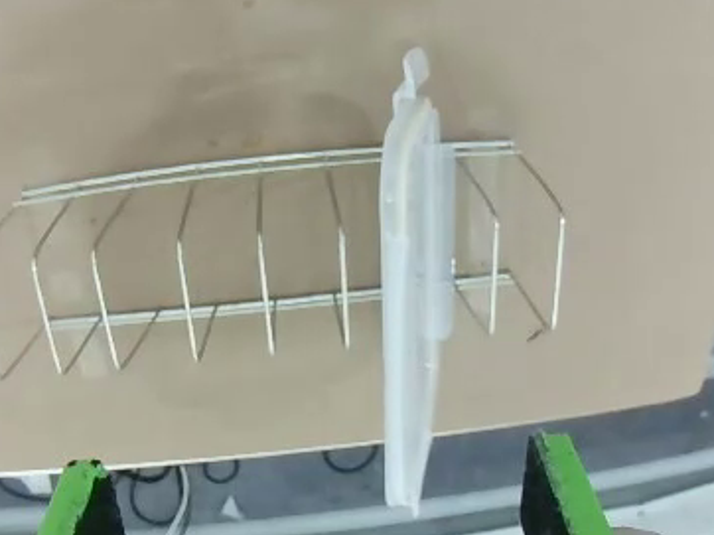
is point [170, 204] further away than 0.2 metres from cam
[a] Yes
[b] No
[a]
Find the depth of point [164, 492].
[a] 1.583 metres
[b] 2.382 metres
[a]
Give me the depth of point [97, 182].
[a] 1.834 metres
[b] 0.406 metres
[c] 0.862 metres
[b]
What distance separates point [326, 119] from the camera?
[a] 0.877 metres
[b] 0.405 metres
[b]
If I'm looking through this camera, how far away is point [496, 395]?
[a] 0.480 metres
[b] 0.303 metres
[a]
Depth to point [620, 490], please.
[a] 5.726 metres
[b] 1.698 metres
[c] 3.118 metres
[b]
Say the depth of point [83, 496].
[a] 0.167 metres
[b] 0.115 metres
[b]
